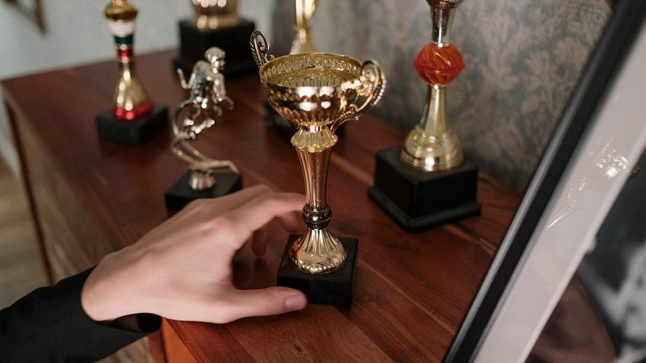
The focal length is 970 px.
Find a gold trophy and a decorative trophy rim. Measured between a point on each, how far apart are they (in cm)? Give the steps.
Gold trophy: pixel (313, 142), depth ~ 69.2 cm
Decorative trophy rim: pixel (301, 65), depth ~ 71.2 cm
Gap in the image plane ~ 5.8 cm
Depth gap = 71.2 - 69.2 = 2.0 cm
Distance = sqrt(gap in the image plane**2 + depth gap**2) = sqrt(5.8**2 + 2.0**2) = 6.1 cm
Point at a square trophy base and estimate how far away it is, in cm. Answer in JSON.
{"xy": [423, 192], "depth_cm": 81.4}
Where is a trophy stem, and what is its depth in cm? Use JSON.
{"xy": [316, 218], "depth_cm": 72.4}
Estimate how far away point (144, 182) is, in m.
0.922
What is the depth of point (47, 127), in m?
1.051
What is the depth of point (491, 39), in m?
0.896
